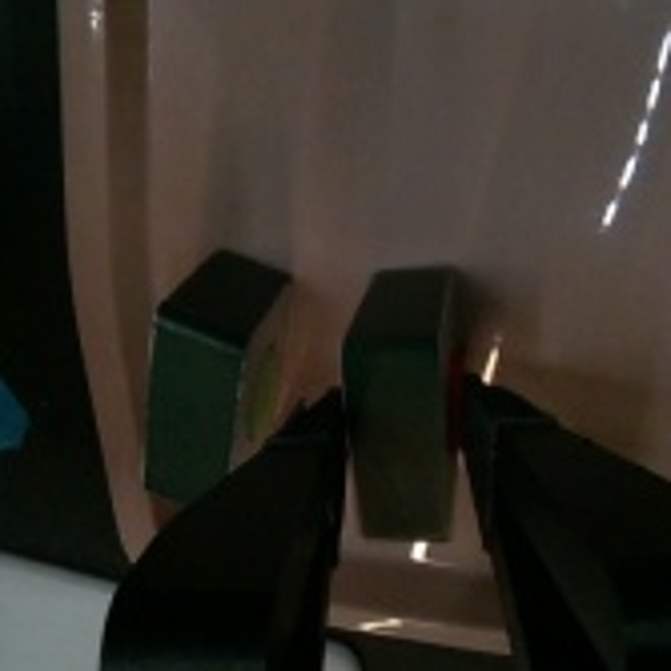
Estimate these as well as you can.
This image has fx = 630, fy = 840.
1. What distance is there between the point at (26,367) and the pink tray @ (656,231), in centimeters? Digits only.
18.3
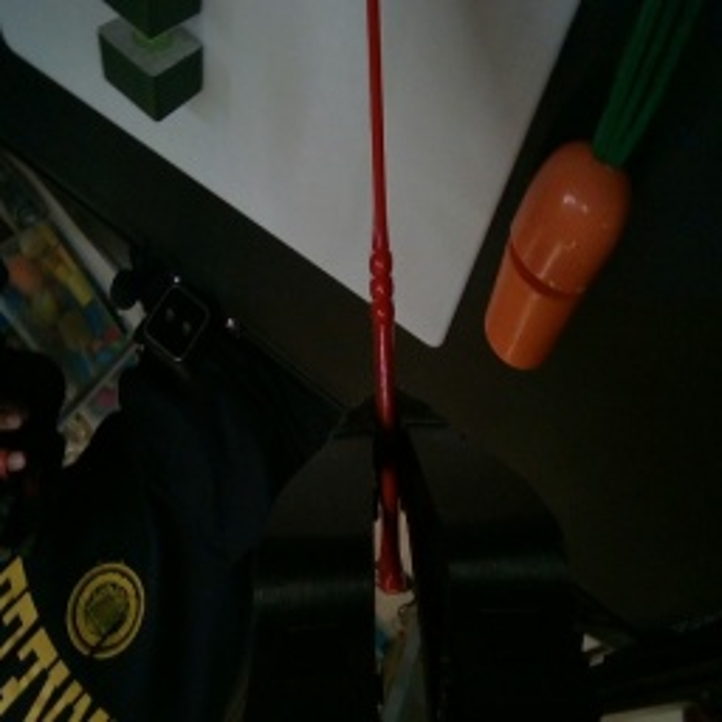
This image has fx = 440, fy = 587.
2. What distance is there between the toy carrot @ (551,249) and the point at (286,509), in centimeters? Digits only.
13.3
